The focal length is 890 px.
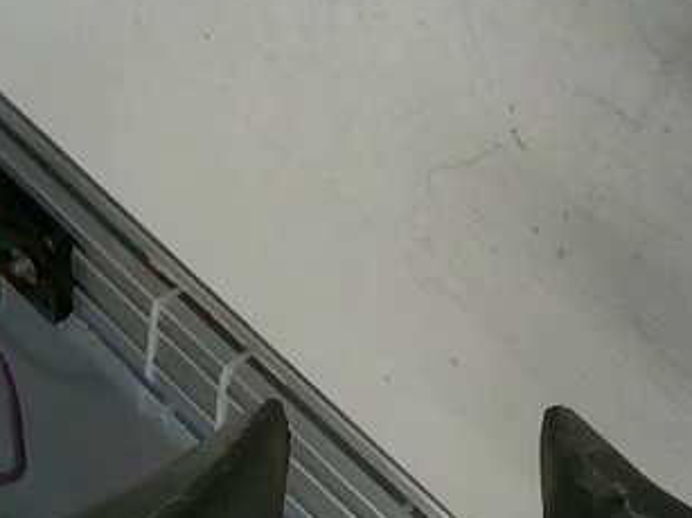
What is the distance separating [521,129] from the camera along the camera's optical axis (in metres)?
0.229

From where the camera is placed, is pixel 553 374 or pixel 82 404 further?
pixel 82 404

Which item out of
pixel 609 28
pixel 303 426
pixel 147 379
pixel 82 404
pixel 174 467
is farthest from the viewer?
pixel 82 404

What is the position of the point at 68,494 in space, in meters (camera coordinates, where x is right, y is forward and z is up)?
(-0.199, 0.653, -0.171)

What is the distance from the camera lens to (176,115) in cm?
33.6

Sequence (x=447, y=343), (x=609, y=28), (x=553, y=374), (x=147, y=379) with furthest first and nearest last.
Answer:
1. (x=147, y=379)
2. (x=447, y=343)
3. (x=553, y=374)
4. (x=609, y=28)

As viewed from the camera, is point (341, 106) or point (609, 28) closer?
point (609, 28)

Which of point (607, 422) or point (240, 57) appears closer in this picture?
point (607, 422)

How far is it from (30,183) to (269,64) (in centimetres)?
20.7

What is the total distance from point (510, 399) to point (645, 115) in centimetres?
11.1

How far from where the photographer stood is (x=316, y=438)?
1.237 feet

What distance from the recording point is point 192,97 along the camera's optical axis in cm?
32.4

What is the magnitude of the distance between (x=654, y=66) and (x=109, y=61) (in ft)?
0.735

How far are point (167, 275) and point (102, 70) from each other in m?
0.102

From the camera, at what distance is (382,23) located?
9.72 inches

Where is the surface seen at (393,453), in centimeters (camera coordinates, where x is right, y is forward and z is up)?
(1.9, 33.9, -7.6)

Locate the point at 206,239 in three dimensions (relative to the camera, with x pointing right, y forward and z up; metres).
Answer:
(-0.054, 0.361, 0.007)

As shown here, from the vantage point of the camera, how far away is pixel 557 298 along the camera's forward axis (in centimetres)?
24.5

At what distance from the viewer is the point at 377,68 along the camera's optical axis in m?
0.256

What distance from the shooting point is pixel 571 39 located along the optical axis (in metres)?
0.207

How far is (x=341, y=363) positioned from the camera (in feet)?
1.100

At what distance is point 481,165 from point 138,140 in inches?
6.63

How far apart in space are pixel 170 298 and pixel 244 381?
0.175 ft
